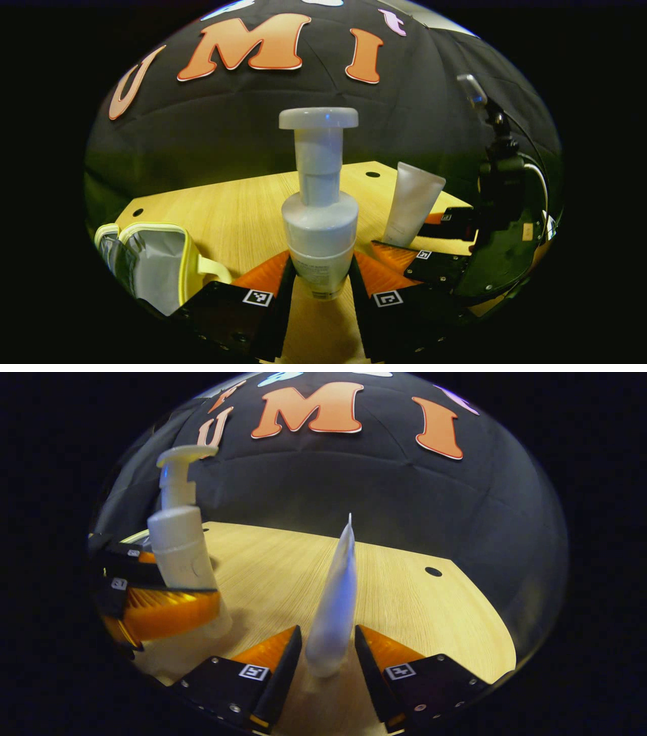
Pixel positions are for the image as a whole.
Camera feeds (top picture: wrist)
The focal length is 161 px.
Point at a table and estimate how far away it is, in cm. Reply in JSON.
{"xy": [237, 212], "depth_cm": 36.6}
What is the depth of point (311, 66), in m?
0.392
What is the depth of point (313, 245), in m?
0.085
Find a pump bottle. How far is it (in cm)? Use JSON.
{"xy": [320, 221], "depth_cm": 8.1}
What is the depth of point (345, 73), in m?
0.440
